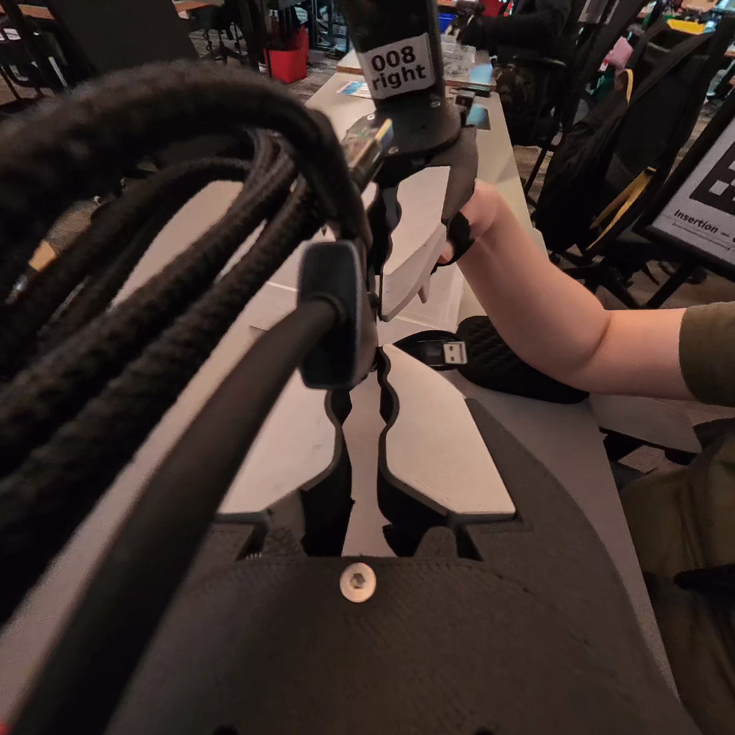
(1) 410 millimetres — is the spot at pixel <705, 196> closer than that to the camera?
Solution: no
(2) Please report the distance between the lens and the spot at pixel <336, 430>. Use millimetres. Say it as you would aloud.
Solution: eighty-four millimetres
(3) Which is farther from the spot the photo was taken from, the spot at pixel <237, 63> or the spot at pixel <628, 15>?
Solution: the spot at pixel <237, 63>
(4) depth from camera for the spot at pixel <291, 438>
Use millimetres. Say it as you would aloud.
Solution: eighty-two millimetres
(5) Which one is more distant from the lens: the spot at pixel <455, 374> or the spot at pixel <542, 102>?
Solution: the spot at pixel <542, 102>
